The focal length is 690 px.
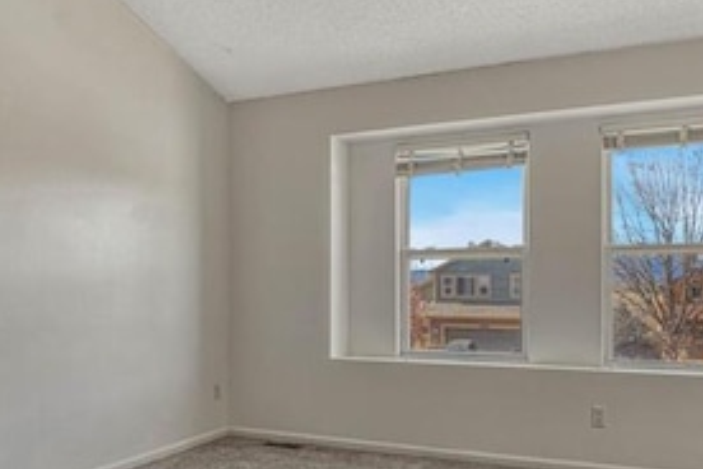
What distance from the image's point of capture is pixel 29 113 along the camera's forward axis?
3.51 metres

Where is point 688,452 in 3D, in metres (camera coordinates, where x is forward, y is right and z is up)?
(3.86, 1.89, -1.25)

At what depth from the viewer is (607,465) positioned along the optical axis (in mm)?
3984

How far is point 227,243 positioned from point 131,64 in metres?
1.44

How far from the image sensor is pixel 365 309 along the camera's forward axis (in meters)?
4.97

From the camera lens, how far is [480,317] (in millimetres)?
4673

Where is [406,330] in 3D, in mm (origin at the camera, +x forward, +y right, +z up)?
(4872, 378, -702)

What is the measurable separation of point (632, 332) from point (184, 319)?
288cm

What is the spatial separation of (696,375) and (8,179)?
3816 mm

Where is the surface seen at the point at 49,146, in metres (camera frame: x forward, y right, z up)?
(3.63, -1.59, 0.44)

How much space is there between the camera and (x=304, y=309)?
486cm

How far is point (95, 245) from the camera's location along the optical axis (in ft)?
12.8

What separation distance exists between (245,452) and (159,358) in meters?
0.86

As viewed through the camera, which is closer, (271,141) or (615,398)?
(615,398)

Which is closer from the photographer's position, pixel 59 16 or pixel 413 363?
pixel 59 16

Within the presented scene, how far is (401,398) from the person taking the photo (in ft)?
14.9

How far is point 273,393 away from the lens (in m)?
4.89

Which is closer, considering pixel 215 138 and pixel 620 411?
pixel 620 411

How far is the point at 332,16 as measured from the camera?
4.16 metres

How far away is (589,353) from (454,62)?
6.55 feet

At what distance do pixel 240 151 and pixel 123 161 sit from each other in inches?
46.9
